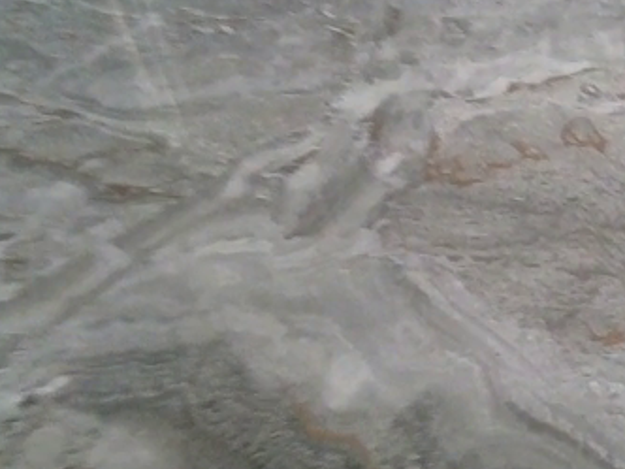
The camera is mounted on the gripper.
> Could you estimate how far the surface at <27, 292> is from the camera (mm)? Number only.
217
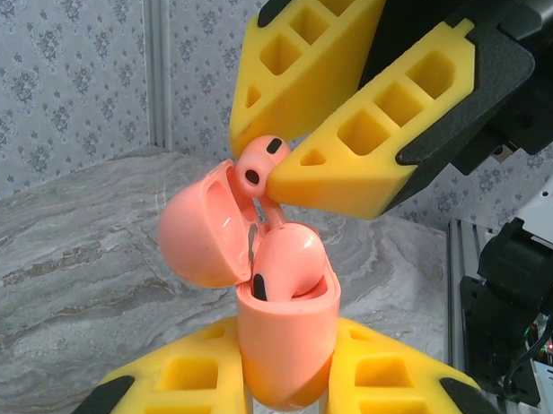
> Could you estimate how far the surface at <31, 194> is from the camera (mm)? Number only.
605
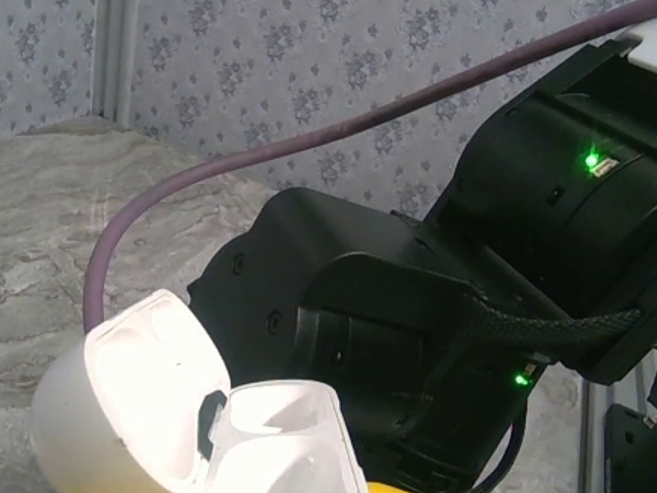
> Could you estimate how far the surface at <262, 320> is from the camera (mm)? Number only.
155
